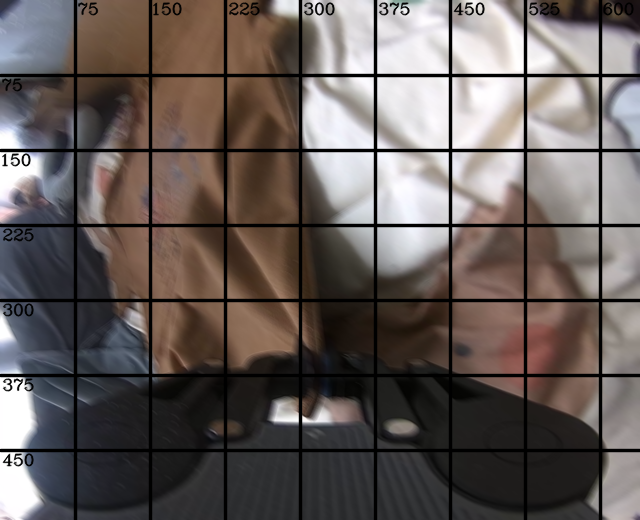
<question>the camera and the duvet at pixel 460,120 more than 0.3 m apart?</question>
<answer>No</answer>
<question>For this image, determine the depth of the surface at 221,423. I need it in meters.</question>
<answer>0.060 m</answer>
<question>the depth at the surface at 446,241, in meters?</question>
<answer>0.137 m</answer>
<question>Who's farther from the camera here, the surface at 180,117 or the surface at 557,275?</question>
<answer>The surface at 180,117</answer>
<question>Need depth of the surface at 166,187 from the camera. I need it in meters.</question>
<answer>0.356 m</answer>
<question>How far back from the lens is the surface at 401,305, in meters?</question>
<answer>0.168 m</answer>
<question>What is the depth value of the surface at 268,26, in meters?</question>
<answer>0.190 m</answer>
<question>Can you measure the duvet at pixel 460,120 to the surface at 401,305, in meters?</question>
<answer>0.109 m</answer>
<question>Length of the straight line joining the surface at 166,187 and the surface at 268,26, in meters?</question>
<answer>0.252 m</answer>
